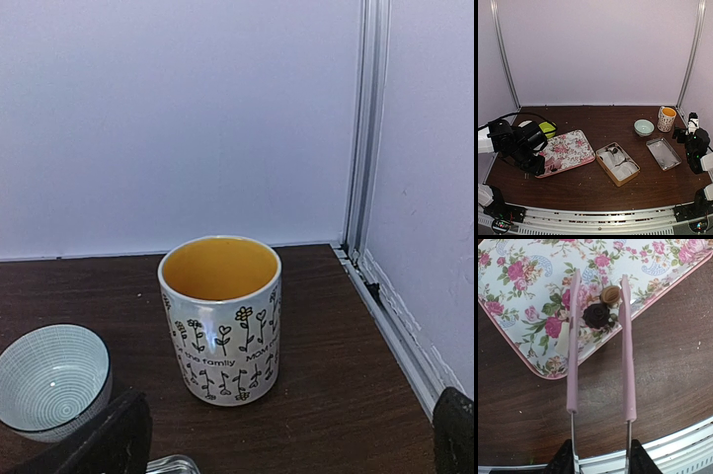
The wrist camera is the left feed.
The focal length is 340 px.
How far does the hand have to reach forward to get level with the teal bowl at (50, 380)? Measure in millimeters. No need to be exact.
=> 92
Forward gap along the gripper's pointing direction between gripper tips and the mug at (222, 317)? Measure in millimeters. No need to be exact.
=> 102
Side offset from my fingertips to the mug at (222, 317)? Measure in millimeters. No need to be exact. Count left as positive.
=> 42
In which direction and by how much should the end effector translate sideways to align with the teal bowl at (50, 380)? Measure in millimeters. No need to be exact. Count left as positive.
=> 210
